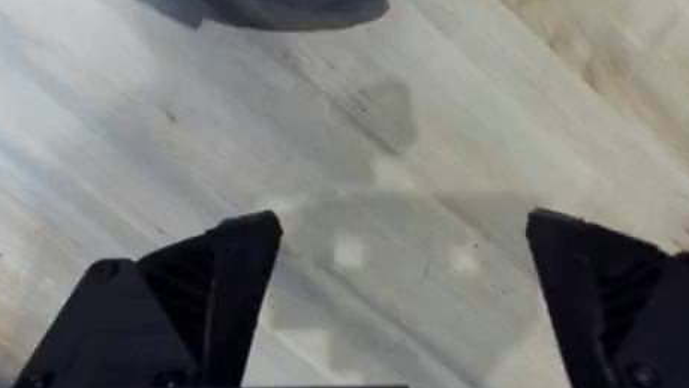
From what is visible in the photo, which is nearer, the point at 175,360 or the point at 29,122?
the point at 175,360

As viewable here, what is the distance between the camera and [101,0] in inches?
14.63

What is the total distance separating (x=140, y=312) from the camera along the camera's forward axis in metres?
0.132

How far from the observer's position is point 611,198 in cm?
38.7

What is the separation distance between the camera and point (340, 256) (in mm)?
383

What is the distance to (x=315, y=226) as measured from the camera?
382mm

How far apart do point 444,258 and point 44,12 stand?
12.16 inches

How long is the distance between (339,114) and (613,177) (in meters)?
0.206

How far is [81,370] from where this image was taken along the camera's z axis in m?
0.118

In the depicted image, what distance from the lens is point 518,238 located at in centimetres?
38.6

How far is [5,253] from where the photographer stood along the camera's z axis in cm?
37.6

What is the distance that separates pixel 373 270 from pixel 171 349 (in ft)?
0.886

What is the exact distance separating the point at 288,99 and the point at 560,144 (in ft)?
0.646

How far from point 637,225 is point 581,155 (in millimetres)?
69

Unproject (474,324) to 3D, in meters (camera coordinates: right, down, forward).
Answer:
(0.093, 0.094, 0.388)

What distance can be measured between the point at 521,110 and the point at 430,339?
177mm

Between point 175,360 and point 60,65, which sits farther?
point 60,65

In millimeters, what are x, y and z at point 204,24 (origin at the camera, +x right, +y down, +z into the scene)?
(-92, -113, 374)

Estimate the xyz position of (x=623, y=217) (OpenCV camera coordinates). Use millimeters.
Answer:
(207, 18, 389)

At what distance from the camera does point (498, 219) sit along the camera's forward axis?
386 millimetres
